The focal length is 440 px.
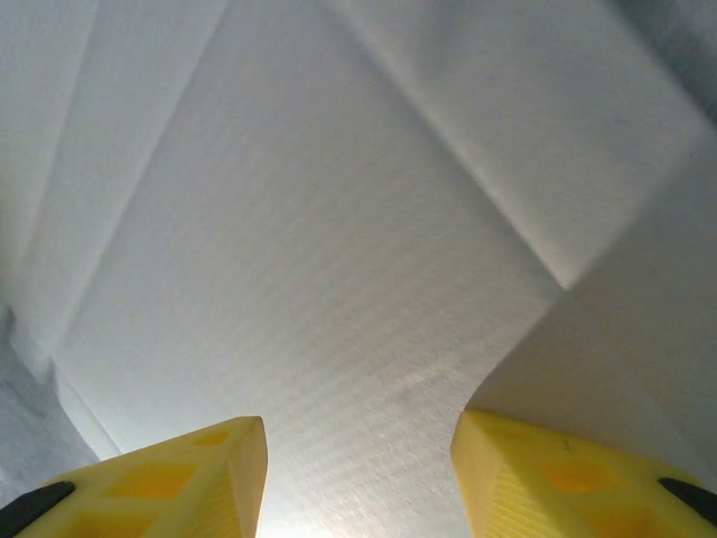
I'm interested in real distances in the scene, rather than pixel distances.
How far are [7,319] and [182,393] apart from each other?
12.2cm

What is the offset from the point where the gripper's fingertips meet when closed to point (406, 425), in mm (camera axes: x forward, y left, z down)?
(7, -10, 1)

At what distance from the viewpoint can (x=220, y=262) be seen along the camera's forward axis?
114 millimetres

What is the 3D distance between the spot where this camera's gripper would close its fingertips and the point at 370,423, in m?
0.013

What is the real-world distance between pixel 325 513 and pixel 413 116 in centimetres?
11.4

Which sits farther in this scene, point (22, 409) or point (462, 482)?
point (22, 409)

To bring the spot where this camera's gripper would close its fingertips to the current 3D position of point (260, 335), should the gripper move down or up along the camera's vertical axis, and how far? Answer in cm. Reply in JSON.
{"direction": "up", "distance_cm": 1.8}

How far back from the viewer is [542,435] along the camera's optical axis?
0.256 feet

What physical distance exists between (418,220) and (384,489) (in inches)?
2.82

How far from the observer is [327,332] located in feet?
0.339

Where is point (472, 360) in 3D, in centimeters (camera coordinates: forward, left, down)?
(8.6, -2.2, 1.8)

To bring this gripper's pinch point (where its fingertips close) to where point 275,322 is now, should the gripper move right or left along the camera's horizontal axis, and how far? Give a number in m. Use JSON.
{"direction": "left", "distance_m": 0.023}

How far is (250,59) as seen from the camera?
8.8 cm

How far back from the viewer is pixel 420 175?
0.257 feet

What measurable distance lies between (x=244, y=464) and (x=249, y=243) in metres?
0.050

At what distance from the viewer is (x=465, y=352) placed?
3.40 inches

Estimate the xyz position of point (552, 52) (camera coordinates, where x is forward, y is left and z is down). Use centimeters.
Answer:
(6.2, -2.8, -3.1)

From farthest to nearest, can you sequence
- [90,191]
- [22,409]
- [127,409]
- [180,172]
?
[22,409] → [127,409] → [90,191] → [180,172]

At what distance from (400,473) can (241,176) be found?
8.0cm

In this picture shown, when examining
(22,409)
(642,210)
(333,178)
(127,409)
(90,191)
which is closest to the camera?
(642,210)

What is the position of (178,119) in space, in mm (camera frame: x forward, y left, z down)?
(103, 43, -36)

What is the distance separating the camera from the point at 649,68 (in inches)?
2.26

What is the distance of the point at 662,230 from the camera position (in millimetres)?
63

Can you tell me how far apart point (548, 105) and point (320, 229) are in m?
0.049

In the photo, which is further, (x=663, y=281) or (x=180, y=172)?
(x=180, y=172)

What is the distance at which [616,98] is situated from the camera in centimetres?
6.0
